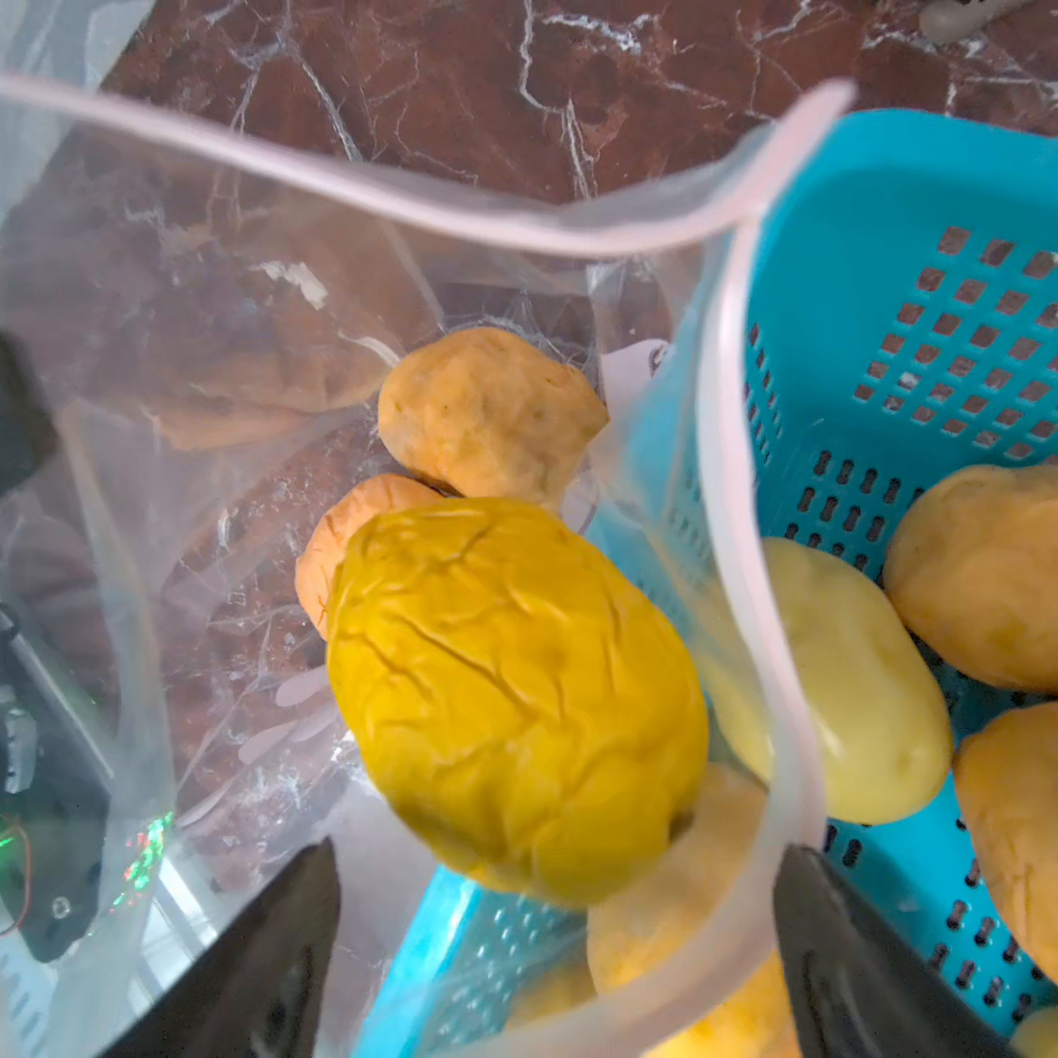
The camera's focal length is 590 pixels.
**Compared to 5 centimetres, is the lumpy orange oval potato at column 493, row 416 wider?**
Yes

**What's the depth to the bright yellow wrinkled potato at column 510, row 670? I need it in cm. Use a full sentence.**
In camera coordinates, the bright yellow wrinkled potato at column 510, row 670 has a depth of 9.2 centimetres.

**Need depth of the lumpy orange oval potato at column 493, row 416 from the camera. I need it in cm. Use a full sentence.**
The scene depth at the lumpy orange oval potato at column 493, row 416 is 20.8 centimetres.

